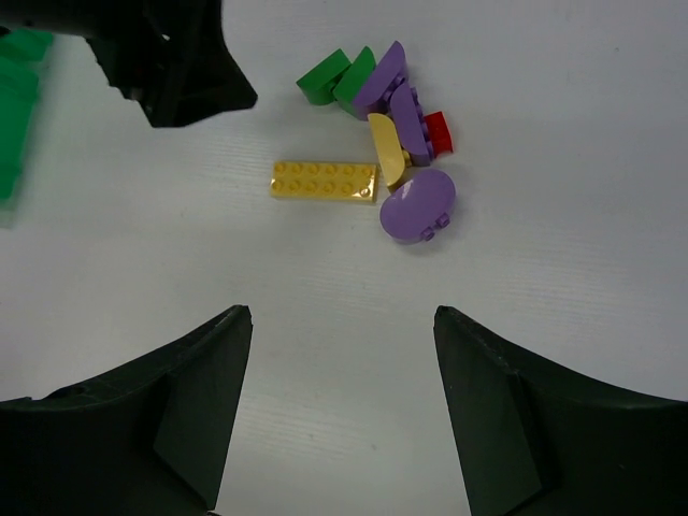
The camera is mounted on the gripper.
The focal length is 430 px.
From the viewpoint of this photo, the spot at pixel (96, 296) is 429 mm away.
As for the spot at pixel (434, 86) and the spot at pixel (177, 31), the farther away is the spot at pixel (434, 86).
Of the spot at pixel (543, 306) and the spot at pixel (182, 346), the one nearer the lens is the spot at pixel (182, 346).
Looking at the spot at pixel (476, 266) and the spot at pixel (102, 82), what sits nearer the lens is the spot at pixel (476, 266).
